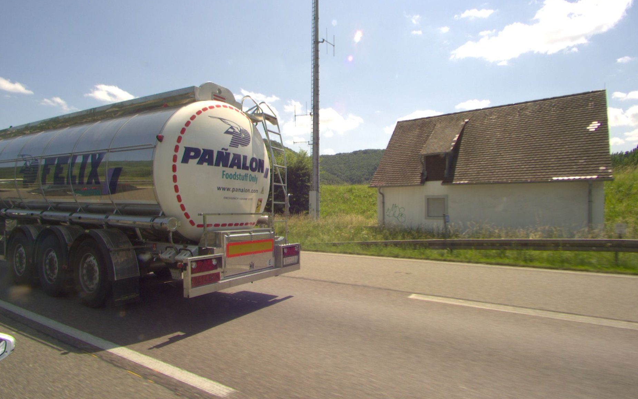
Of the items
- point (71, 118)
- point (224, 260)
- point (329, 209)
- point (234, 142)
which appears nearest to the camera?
point (224, 260)

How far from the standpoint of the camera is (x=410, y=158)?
19549 millimetres

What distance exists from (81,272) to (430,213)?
15.9m

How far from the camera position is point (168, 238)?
536 cm

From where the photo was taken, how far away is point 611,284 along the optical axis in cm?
703

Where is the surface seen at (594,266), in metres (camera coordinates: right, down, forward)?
(6.94, 1.62, 8.60)

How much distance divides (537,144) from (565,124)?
1.59 m

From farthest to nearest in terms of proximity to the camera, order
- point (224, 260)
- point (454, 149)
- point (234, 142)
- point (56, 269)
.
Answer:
point (454, 149)
point (56, 269)
point (234, 142)
point (224, 260)

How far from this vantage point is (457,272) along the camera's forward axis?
8.42m

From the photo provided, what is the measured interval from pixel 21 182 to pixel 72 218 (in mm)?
2221

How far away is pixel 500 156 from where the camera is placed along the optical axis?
1647 centimetres

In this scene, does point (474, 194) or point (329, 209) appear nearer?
point (474, 194)

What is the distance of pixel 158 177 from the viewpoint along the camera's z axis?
173 inches

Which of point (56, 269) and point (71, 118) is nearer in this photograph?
point (56, 269)

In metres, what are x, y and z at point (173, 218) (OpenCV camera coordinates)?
(-2.30, 0.29, 5.32)

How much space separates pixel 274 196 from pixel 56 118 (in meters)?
5.56

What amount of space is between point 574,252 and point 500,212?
7147 mm

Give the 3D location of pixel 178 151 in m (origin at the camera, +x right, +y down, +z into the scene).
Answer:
(-1.83, -0.59, 4.38)

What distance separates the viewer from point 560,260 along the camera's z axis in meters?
8.98

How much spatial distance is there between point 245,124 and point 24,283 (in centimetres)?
529

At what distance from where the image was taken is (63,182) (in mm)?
5884

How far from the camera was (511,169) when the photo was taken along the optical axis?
1567 centimetres
